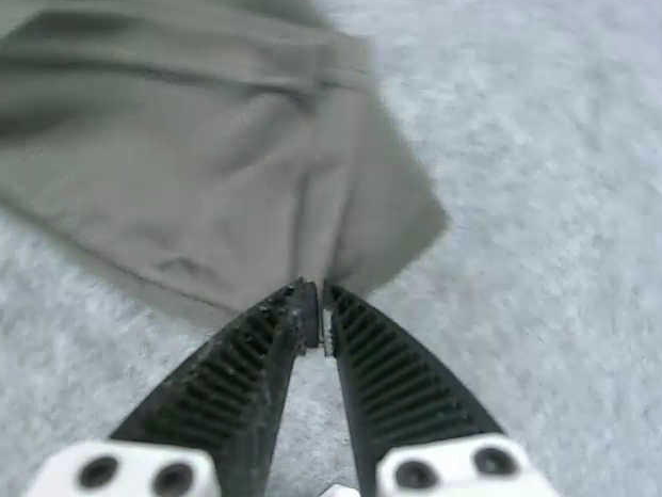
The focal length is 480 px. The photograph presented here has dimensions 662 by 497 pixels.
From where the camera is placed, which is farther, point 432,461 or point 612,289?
point 612,289

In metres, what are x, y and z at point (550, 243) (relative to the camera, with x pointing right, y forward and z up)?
(0.115, 0.256, 0.003)

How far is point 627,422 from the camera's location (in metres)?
0.32

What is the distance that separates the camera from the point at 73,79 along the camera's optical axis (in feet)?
0.53

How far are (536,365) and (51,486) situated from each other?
10.20 inches

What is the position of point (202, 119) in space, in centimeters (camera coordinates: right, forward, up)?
(-4.7, 17.7, 4.7)

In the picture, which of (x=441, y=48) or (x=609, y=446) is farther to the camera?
(x=609, y=446)

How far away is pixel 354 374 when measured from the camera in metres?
0.10

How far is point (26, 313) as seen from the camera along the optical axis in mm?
176

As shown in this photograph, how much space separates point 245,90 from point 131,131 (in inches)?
1.71

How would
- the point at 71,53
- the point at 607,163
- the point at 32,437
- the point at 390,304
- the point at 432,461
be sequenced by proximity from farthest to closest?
the point at 607,163 > the point at 390,304 > the point at 32,437 > the point at 71,53 > the point at 432,461

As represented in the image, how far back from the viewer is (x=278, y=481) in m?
0.23

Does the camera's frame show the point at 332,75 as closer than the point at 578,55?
Yes

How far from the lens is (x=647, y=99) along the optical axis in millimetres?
253

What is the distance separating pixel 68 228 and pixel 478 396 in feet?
0.70

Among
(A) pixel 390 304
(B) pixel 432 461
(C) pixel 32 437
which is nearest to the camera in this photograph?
(B) pixel 432 461

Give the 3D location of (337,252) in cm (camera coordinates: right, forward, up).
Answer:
(0.3, 20.6, -0.2)

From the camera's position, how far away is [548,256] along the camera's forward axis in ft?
0.84

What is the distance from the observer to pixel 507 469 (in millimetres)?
76

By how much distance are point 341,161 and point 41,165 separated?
0.354 ft

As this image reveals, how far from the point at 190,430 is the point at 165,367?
0.12 metres

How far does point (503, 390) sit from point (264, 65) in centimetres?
21.0

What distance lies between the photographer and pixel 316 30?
184mm
